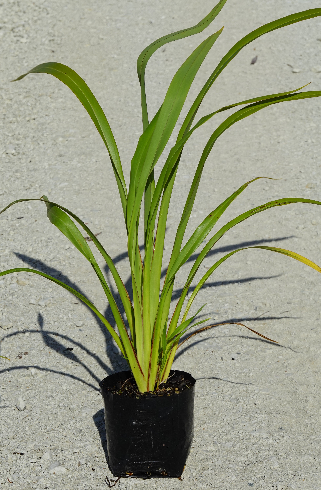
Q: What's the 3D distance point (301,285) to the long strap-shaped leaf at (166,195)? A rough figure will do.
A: Approximately 54 centimetres.
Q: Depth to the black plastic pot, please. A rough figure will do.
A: Approximately 89 centimetres.
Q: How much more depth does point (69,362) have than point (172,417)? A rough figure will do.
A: Approximately 28 centimetres.
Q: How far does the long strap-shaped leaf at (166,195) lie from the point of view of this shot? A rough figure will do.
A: Approximately 90 centimetres.
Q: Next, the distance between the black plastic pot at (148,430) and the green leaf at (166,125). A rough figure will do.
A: Approximately 39 centimetres.
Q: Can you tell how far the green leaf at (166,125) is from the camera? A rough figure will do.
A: Approximately 82 centimetres.
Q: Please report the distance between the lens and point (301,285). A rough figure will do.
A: Approximately 135 centimetres.
